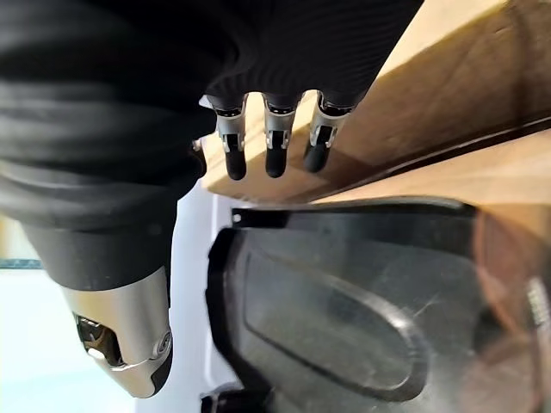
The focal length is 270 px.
- How far is the point at (x=486, y=274) from where the picture was taken? (in centimetres) Digits only.
= 14.1
- how about the point at (x=509, y=365), is it farther than 5.8 centimetres from the camera
= Yes.
- Going by depth from the camera, is the point at (x=536, y=276) the nearer one relative to the point at (x=131, y=256)?
= No.
- Work out how far the point at (x=325, y=33) is from the camera's viewpoint. (in centimetres) Digits only.
= 6.4
- From the viewpoint of this shot, is the point at (x=410, y=63) under 6 centimetres away?
= No.
- How long would a straight line from the point at (x=325, y=33) to the point at (x=536, y=276) be? (in centimetres) Digits only.
= 14.8
- For this image, is the point at (x=283, y=120) less than 40 centimetres away from the camera?
= Yes.
